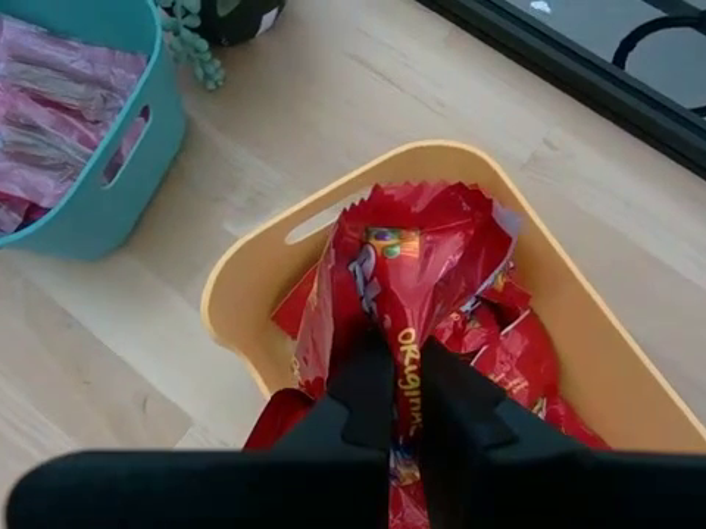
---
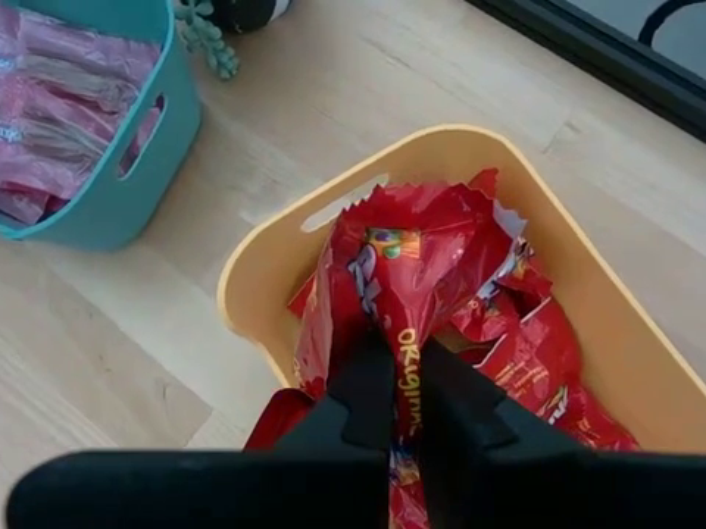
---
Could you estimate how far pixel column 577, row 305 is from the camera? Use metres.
Around 0.218 metres

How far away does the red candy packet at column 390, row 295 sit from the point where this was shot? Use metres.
Around 0.091 metres

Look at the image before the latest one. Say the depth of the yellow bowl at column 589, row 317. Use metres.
Around 0.203 metres

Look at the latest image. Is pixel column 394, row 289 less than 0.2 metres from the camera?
Yes

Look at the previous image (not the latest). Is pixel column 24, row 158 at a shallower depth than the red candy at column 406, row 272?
No

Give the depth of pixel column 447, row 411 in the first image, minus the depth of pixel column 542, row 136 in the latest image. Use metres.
-0.224 metres

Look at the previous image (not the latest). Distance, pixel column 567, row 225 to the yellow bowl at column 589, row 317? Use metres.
Around 0.102 metres

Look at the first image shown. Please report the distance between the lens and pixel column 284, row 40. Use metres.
Around 0.325 metres

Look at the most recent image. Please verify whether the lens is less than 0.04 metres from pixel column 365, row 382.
No

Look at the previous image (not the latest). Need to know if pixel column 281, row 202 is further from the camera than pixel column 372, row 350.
Yes

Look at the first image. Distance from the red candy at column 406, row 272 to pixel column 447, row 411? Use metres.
Around 0.030 metres

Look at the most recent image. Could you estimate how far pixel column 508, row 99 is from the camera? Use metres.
Around 0.300 metres

